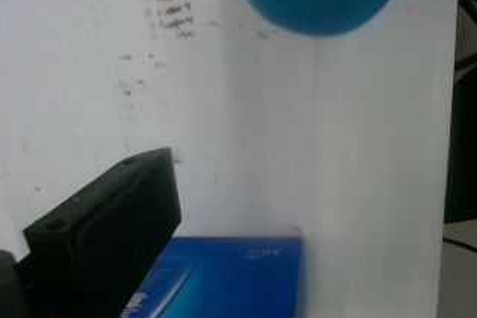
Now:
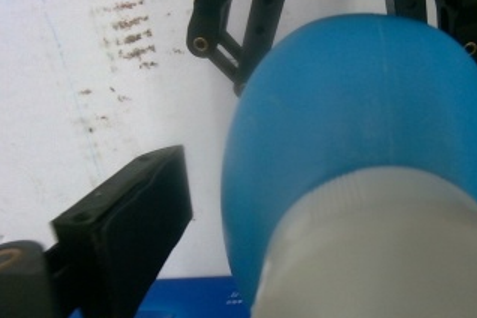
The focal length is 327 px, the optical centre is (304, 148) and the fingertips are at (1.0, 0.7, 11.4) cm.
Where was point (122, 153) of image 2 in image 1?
[155, 116]
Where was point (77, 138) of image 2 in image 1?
[115, 100]
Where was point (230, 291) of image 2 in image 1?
[246, 249]
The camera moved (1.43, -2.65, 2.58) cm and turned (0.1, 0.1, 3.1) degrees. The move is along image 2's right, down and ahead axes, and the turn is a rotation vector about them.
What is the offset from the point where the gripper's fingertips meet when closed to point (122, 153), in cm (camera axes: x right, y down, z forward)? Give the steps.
In image 1: (155, 116)
Lens distortion: small
Corrected for the turn = (155, 116) rotated by (-0.1, -0.1, -3.1) degrees = (153, 125)
Parallax in x = 153 − 122 = 31 px
Pixels from centre = 153 − 304 = -151 px
Depth = (focal length × move right − pixels from centre × move ahead) ÷ parallax = (327 × 1.43 − (-151) × 2.58) ÷ 31 = (467.61 − (-389.58)) ÷ 31 = 857.19 ÷ 31 = 27.7 cm
Right of the camera ≈ -15.6 cm
Down from the camera ≈ 0.4 cm
Offset = (right, down, depth) − fingertips = (-15.6, 0.4, 27.7) − (1.0, 0.7, 11.4) = (-16.6, -0.3, 16.3) cm
Between the fingers? no
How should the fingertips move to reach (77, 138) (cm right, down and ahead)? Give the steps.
In image 1: (115, 100)
Lens distortion: small
Corrected for the turn = (115, 100) rotated by (-0.1, -0.1, -3.1) degrees = (112, 111)
Parallax in x = 112 − 77 = 35 px
Pixels from centre = 112 − 304 = -192 px
Depth = (focal length × move right − pixels from centre × move ahead) ÷ parallax = (327 × 1.43 − (-192) × 2.58) ÷ 35 = (467.61 − (-495.36)) ÷ 35 = 962.97 ÷ 35 = 27.5 cm
Right of the camera ≈ -19.4 cm
Down from the camera ≈ -0.9 cm
Offset = (right, down, depth) − fingertips = (-19.4, -0.9, 27.5) − (1.0, 0.7, 11.4) = (-20.4, -1.6, 16.1) cm
Between the fingers? no
